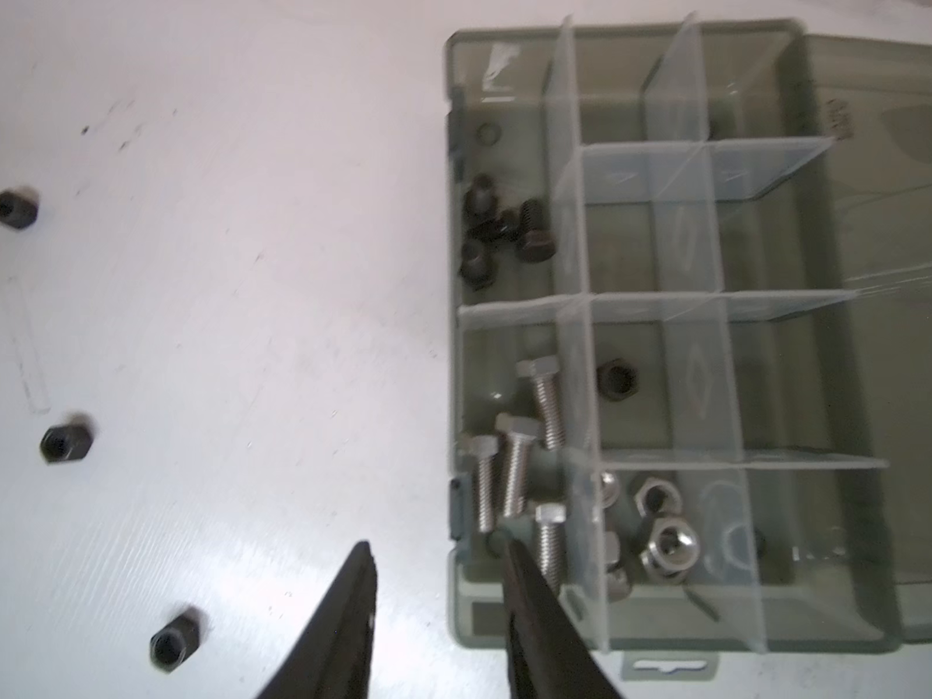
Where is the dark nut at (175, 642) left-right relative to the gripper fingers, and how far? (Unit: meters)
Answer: 0.146 left
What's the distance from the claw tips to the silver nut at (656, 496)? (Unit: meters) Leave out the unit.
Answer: 0.179
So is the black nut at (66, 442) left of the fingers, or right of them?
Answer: left
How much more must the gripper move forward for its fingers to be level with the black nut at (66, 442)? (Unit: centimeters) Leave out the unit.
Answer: 12.7
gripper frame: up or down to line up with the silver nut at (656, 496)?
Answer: down
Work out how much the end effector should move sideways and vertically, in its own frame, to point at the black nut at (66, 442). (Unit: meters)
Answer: 0.225 left, then 0.072 down
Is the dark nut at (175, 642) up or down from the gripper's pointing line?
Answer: down
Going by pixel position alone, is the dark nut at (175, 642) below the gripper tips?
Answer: yes
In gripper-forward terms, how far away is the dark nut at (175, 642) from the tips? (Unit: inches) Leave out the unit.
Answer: 2.5
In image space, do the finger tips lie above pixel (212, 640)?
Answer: yes
